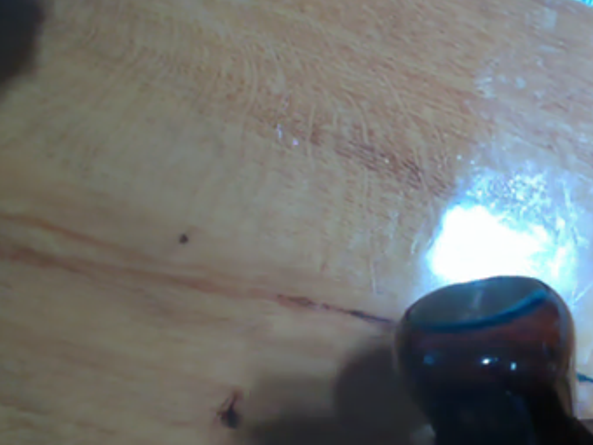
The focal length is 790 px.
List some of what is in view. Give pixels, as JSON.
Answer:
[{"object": "dark red-brown knob", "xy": [485, 342]}]

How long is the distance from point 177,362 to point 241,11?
0.172m

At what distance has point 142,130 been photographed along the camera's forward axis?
39.4 centimetres

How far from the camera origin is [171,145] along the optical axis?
39.1 cm

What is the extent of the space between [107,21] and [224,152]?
0.286 ft

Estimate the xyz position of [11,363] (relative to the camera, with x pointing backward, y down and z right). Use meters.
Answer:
(-0.390, 0.068, -0.135)

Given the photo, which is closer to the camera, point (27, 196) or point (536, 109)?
point (536, 109)

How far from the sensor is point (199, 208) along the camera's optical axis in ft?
1.266

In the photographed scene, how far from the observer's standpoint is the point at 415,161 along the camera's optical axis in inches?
14.72

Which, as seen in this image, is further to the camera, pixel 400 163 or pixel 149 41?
pixel 149 41

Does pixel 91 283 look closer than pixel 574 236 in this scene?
No

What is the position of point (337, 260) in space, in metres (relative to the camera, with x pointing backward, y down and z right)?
(-0.374, 0.018, 0.019)

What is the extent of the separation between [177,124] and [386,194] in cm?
10.7

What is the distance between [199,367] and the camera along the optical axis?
377 mm

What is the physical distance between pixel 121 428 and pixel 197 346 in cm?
5.3

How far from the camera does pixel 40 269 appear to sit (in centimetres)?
39.3

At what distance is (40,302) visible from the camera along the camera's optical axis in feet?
1.284

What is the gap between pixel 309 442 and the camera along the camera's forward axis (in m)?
0.366
